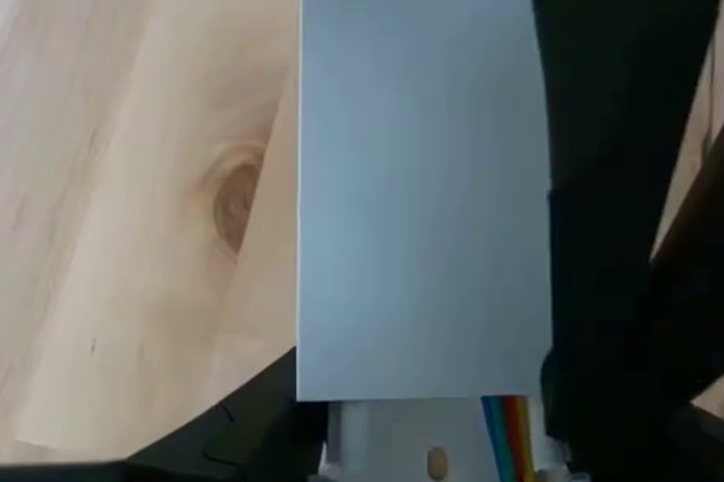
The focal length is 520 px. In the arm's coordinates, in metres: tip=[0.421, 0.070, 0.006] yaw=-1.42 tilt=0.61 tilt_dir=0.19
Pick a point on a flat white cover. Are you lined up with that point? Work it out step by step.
Flat white cover: pixel (425, 197)
Going straight down, the gripper lands at: (444, 370)
Error right in the image ≈ -0.004 m
Error up in the image ≈ 0.024 m
Image right, in the arm's axes = (cos(yaw), sin(yaw)) = (cos(-1.42), sin(-1.42)) = (0.150, -0.989)
Image up, in the arm's axes = (-sin(yaw), cos(yaw)) = (0.989, 0.150)
Move = error right × image right + error up × image up = -0.004 × (0.150, -0.989) + 0.024 × (0.989, 0.150) = (0.023, 0.008) m
New position = tip + move = (0.421, 0.070) + (0.023, 0.008) = (0.444, 0.078) m
Distance to move = √(0.023² + 0.008²) = 0.024 m
Lined up (within 0.02 m)? 0.024 ≥ 0.02, so no
